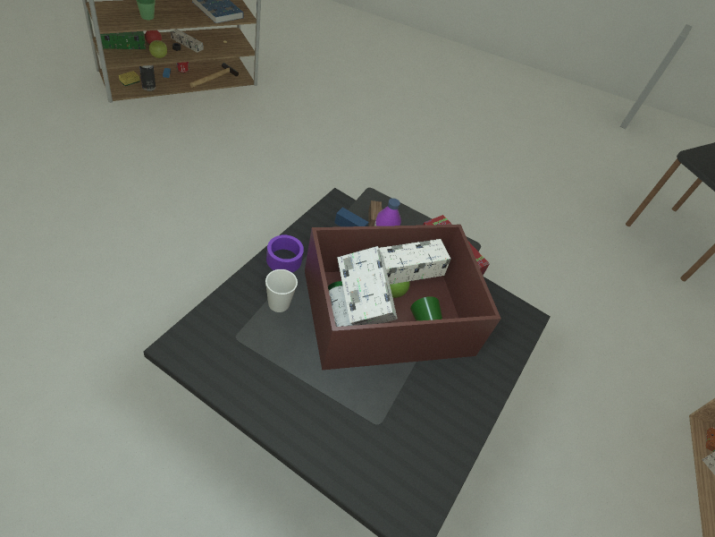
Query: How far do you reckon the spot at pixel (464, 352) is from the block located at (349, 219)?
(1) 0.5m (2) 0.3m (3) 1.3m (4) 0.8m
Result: 1
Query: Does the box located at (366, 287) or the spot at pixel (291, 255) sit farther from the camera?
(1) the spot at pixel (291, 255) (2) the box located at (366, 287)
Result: 1
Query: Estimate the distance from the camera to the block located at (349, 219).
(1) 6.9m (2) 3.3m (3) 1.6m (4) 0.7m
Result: 3
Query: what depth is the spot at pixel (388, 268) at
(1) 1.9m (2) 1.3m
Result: 2
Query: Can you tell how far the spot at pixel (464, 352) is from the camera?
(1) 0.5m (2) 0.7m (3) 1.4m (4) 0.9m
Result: 3
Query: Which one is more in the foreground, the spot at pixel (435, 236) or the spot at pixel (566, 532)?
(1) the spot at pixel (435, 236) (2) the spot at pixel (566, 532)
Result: 1
